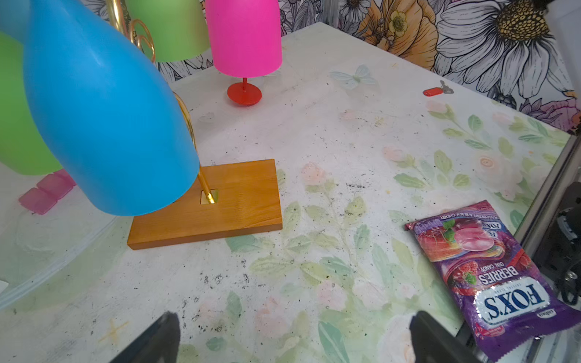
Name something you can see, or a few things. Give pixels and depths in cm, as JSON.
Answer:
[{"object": "purple candy bag", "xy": [494, 276], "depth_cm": 29.3}]

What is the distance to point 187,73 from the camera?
66.2cm

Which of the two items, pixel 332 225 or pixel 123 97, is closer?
pixel 123 97

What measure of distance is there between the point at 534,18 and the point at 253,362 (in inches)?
30.80

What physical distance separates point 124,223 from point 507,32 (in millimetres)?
846

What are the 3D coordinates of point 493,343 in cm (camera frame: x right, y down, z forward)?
(21.8, 16.3, 25.6)

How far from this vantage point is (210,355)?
27.8 centimetres

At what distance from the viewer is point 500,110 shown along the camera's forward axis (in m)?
0.536

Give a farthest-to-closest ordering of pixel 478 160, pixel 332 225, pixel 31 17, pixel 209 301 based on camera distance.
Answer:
pixel 478 160 > pixel 332 225 > pixel 209 301 > pixel 31 17

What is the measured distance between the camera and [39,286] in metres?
0.331

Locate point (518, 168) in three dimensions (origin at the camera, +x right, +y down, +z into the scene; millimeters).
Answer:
(410, -22, 433)

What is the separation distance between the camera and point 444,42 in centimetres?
65.3

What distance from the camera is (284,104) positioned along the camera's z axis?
0.560m

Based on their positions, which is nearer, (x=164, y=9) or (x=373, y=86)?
(x=164, y=9)

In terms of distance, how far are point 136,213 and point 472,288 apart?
0.355 meters

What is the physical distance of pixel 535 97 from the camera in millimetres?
561

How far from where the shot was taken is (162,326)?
82 mm

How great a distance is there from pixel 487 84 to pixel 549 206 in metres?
0.369
